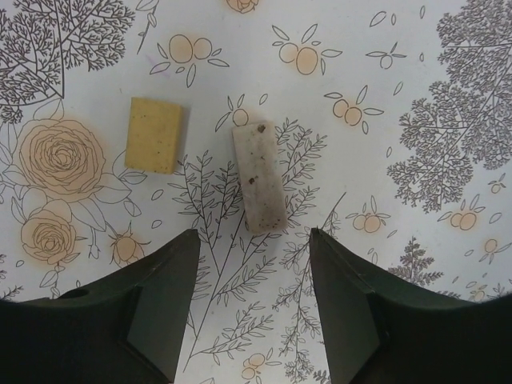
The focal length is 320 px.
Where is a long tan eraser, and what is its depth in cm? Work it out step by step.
Location: (254, 139)
Opposite edges: (252, 124), (269, 231)
Apparent size = sqrt((269 - 252)^2 + (231 - 124)^2) = 108 px
Physical size: about 5.3 cm
Distance = focal length * physical size / apparent size = 320 * 5.3 / 108 = 15.7 cm
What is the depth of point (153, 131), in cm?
14.1
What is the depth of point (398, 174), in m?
0.17
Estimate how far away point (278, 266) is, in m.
0.18
